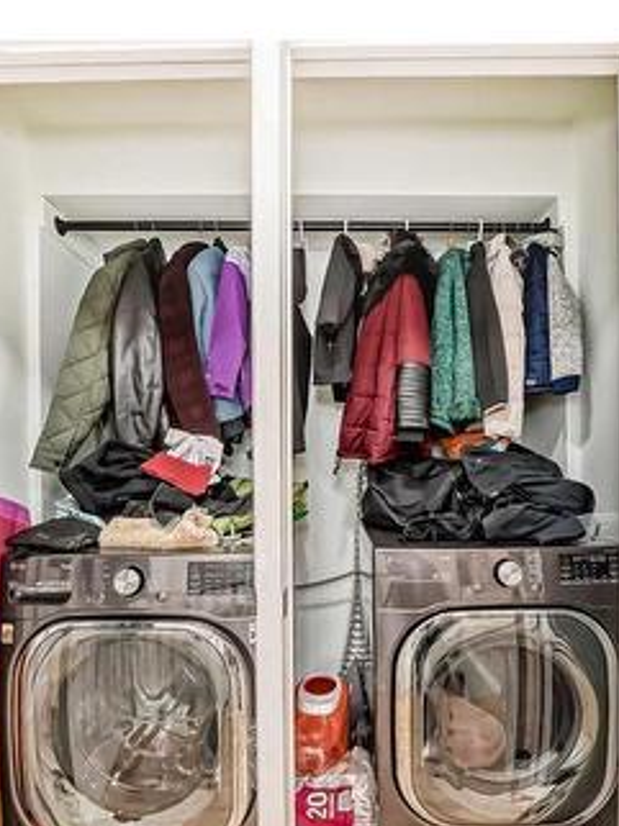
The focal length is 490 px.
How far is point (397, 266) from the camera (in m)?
1.47
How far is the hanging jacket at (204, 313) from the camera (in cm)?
140.1
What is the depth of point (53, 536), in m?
1.13
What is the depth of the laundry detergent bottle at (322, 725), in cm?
114.7
